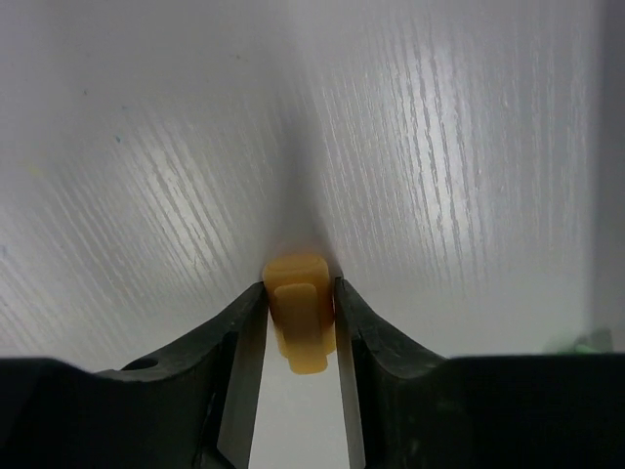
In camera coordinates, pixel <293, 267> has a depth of 5.3 inches.
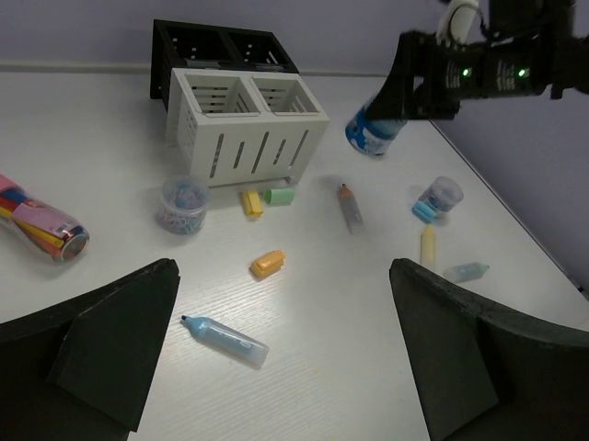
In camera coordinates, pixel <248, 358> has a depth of 15.5 inches.
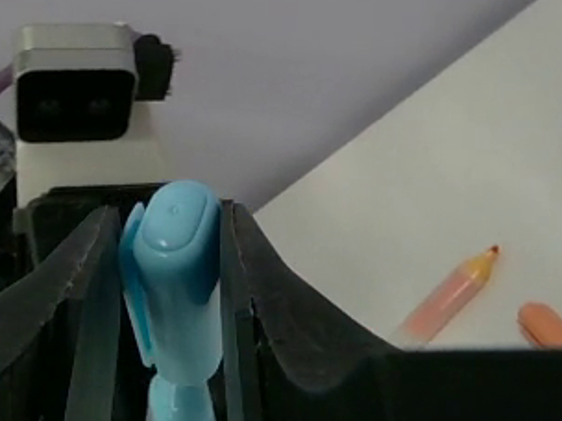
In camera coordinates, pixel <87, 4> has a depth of 26.9 inches.
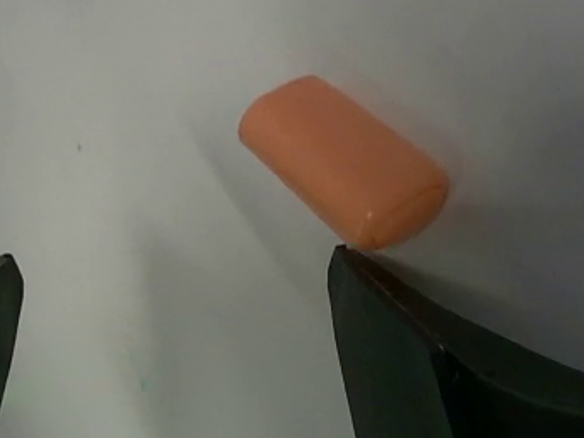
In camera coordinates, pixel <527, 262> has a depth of 5.0 inches.
